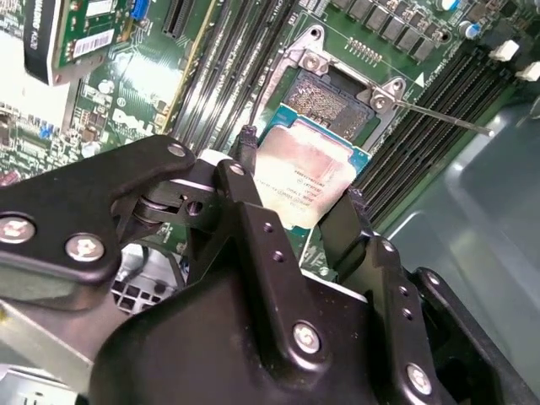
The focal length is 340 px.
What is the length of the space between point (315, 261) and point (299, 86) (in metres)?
0.14

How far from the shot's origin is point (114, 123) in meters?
0.21

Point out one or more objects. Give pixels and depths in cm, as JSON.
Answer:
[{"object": "socket", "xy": [326, 96], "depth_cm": 19.3}, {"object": "cpu", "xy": [311, 177], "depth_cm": 14.1}]

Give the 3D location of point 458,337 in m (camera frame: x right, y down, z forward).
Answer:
(0.053, 0.038, 0.093)

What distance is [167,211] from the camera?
0.332 ft

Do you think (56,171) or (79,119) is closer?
(56,171)

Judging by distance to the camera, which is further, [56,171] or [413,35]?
[413,35]

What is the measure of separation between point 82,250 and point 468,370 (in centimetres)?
9.7

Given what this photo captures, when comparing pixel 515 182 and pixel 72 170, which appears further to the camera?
pixel 515 182

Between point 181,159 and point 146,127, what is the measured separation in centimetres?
12.3

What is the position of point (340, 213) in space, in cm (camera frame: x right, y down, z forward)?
(3.1, 0.6, 14.4)

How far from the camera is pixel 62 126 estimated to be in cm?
20.6

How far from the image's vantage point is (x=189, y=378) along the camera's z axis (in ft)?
0.17

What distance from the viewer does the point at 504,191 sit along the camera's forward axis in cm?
17.7

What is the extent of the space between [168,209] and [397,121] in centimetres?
15.7

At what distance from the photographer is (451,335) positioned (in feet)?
0.31

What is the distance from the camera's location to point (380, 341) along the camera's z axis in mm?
75

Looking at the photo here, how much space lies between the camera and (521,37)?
173 mm
